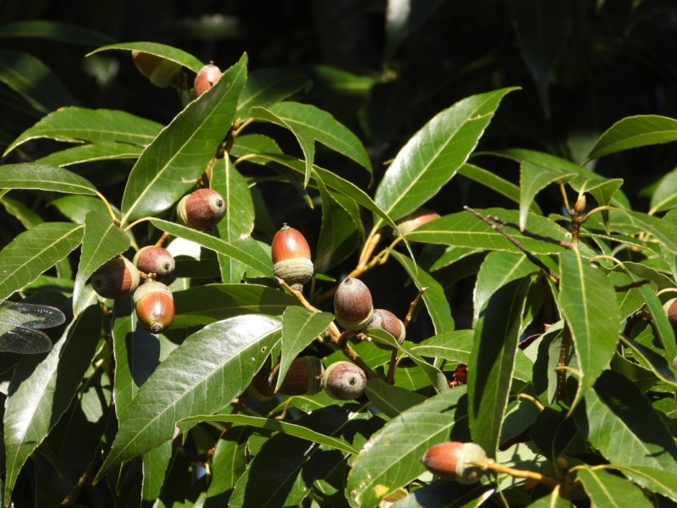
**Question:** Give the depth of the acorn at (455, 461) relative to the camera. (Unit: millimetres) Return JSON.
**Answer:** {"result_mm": 414}

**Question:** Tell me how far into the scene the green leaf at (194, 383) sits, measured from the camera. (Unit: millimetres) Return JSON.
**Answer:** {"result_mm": 462}

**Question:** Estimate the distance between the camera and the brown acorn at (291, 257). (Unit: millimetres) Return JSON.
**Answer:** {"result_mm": 487}

